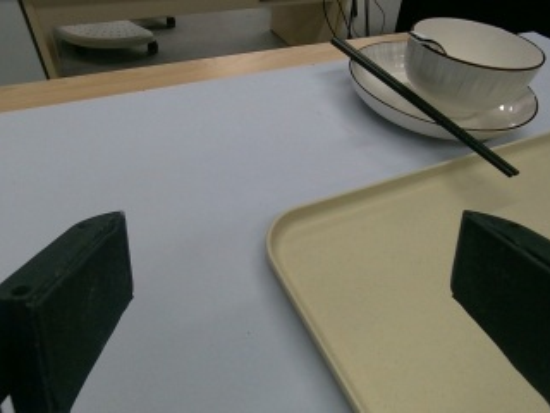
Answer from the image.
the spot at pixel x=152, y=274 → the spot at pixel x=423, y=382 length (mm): 162
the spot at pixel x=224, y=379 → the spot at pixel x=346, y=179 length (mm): 182
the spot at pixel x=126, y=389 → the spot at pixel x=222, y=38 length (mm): 2056
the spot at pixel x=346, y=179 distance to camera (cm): 30.6
